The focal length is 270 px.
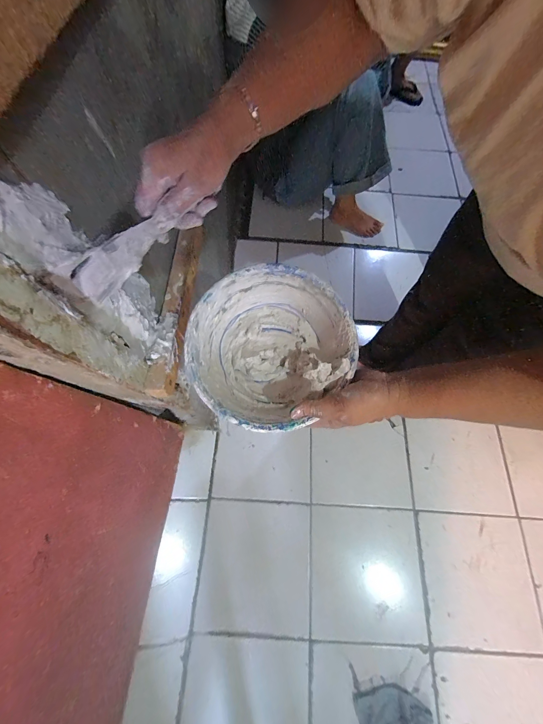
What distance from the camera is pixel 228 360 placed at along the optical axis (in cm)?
37.3

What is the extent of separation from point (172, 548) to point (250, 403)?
64.1 centimetres

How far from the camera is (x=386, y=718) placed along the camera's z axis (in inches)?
26.21

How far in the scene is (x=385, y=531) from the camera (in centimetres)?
79.5

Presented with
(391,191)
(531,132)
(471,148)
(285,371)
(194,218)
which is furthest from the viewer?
(391,191)

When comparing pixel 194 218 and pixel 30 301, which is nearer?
pixel 30 301

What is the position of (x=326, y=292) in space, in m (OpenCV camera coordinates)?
(0.067, -0.088, 0.324)

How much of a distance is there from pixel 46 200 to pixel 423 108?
6.381 ft

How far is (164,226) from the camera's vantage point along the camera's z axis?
27.2 cm

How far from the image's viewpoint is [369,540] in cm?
78.9

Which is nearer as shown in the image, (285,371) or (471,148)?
(471,148)

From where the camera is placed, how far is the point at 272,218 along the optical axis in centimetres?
110.3

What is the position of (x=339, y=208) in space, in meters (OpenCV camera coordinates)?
(0.264, -0.611, 1.021)

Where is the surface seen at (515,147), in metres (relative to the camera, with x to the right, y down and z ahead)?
(0.177, -0.158, 0.187)

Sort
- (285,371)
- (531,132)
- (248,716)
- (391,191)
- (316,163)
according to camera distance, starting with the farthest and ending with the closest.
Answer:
(391,191), (316,163), (248,716), (285,371), (531,132)

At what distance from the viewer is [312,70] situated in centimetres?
24.8

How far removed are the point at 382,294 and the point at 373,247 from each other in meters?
0.201

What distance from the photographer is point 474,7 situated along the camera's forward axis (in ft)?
0.534

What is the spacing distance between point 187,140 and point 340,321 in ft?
0.781

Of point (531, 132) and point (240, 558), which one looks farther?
point (240, 558)

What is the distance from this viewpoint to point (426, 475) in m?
0.832

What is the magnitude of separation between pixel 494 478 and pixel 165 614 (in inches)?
39.37

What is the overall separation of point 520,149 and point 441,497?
891 mm
